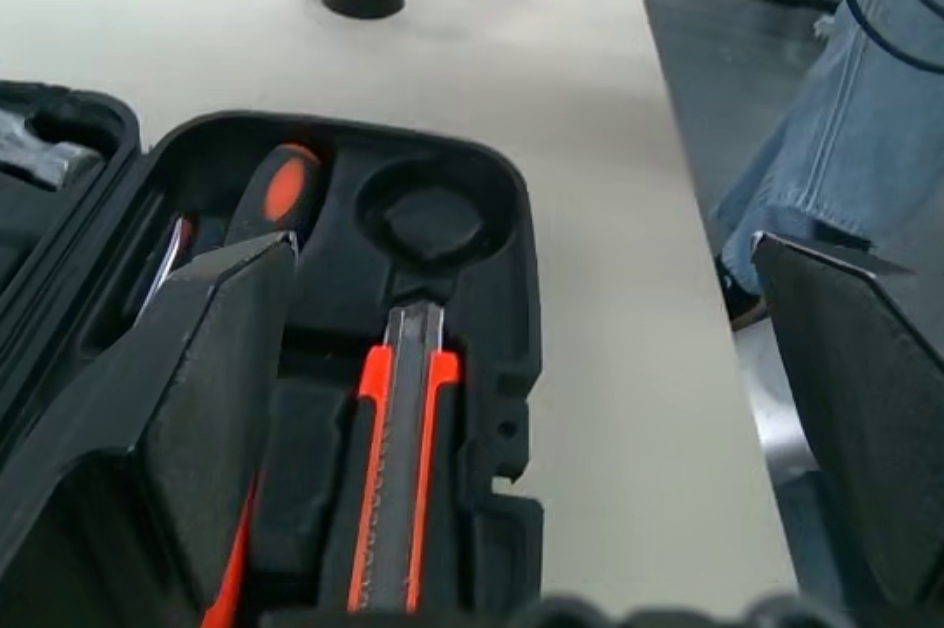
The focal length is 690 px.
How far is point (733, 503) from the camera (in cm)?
20.5
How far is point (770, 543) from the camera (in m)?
0.197
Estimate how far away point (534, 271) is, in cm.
22.8
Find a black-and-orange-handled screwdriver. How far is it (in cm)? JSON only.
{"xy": [280, 201], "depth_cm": 24.1}
